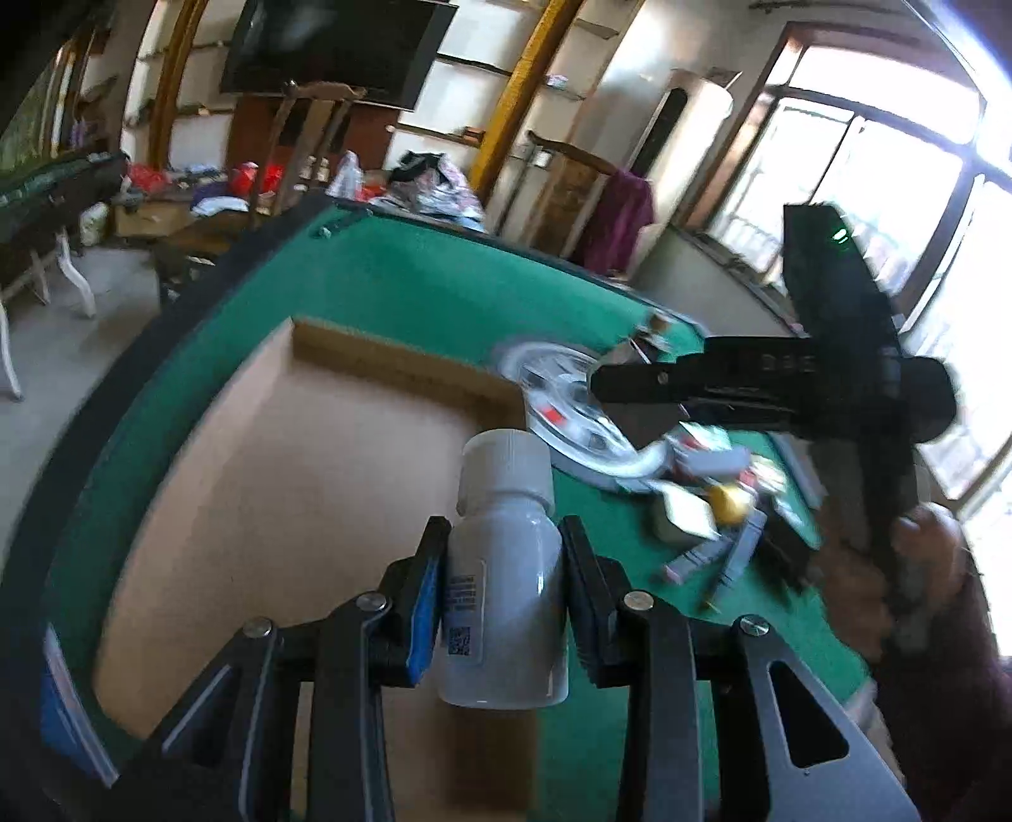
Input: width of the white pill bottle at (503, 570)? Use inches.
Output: I'd estimate 1.2 inches.
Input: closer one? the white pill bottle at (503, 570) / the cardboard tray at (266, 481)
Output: The white pill bottle is closest.
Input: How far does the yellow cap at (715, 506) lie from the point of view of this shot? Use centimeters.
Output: About 33.1 centimeters.
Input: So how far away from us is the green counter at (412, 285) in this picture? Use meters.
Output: Looks like 0.450 meters.
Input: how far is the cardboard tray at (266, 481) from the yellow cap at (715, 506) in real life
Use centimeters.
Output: 37.6 centimeters
